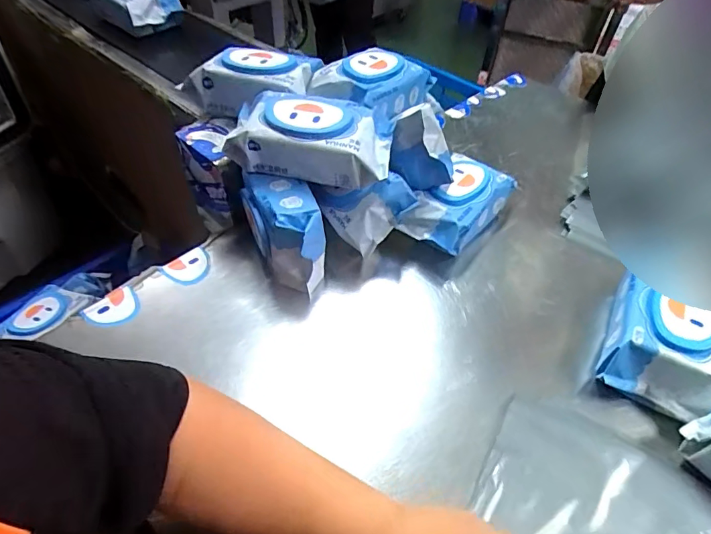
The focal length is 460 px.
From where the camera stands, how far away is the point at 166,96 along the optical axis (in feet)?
2.27

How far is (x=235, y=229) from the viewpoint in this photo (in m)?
0.64

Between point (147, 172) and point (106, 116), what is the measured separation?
0.19 meters

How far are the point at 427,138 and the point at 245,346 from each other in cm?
34.6

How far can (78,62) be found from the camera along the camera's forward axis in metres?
0.98

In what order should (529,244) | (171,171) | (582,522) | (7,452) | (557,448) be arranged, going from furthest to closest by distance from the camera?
(171,171) → (529,244) → (557,448) → (582,522) → (7,452)

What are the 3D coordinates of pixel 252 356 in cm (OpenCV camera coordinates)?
(-11.9, 10.3, 52.5)

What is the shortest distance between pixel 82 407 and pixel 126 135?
41.78 inches

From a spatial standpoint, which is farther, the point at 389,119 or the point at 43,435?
the point at 389,119

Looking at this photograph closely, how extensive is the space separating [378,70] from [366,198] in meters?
0.20

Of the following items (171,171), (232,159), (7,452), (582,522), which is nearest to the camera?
(7,452)

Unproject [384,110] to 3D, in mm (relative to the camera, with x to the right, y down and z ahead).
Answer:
(38, -208, 607)

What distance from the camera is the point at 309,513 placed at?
0.33 m

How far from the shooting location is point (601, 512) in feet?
1.36

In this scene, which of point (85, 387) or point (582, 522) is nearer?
point (85, 387)

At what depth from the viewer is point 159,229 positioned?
146.9 cm

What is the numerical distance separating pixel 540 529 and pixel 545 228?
424mm

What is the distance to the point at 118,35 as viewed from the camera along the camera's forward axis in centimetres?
81.6

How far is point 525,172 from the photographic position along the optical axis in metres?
0.79

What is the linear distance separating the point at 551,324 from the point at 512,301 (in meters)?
0.05

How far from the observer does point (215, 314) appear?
1.819ft

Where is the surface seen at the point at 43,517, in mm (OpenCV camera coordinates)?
(-168, 135, 246)

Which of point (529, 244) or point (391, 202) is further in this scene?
point (529, 244)
